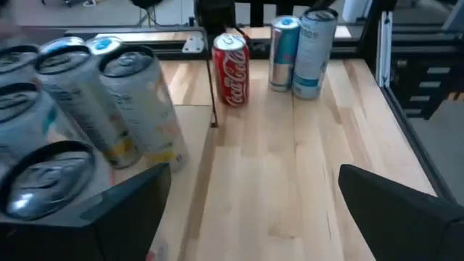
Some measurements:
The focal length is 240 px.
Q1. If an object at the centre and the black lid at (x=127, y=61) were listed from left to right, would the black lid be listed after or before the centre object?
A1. before

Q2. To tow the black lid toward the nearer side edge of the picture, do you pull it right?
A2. no

